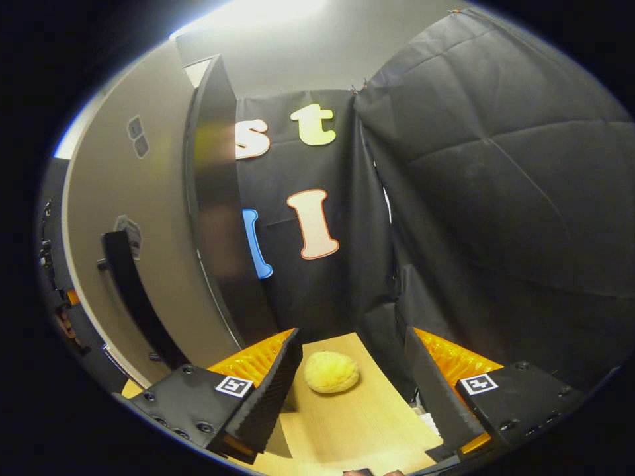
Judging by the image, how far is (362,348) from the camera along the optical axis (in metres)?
0.702

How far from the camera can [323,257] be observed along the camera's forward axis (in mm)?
880

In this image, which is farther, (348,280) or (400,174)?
(348,280)

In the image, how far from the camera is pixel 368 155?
886 millimetres

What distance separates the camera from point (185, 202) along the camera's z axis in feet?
0.949

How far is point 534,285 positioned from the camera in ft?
0.928

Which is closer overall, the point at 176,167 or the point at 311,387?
the point at 176,167

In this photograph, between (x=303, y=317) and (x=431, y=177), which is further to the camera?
(x=303, y=317)

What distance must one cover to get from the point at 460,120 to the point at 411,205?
15.62 inches

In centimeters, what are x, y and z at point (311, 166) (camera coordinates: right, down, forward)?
(-3.2, -34.4, 87.0)

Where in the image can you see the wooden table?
[358, 430]

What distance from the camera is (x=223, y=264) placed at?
1.251 feet

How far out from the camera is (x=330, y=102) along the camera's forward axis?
892 mm

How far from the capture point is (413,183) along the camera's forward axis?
25.90 inches

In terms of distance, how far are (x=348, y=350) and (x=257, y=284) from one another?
0.447m

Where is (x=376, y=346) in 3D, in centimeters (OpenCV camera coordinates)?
(26.7, 59.8, 88.8)

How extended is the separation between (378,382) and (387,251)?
59.1 cm

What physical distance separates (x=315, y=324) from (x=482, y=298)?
2.240 ft
